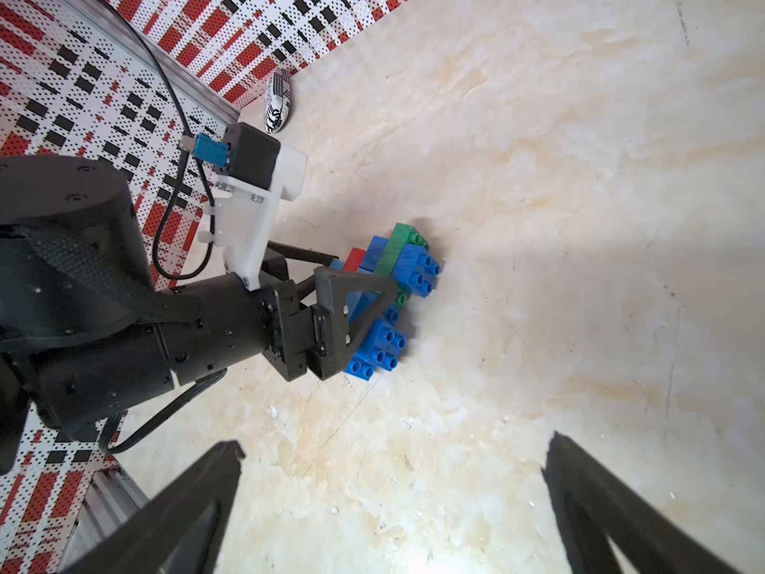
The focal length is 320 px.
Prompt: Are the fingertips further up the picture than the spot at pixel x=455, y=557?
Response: Yes.

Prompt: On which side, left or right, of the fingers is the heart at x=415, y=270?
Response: That's right.

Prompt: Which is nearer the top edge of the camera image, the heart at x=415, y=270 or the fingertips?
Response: The heart at x=415, y=270 is closer to the top edge than the fingertips.

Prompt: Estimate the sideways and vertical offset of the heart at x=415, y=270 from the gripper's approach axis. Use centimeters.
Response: You'd move 2.0 centimeters right and 2.3 centimeters down.

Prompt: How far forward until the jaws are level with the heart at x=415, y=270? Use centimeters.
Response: 18.1 centimeters forward.

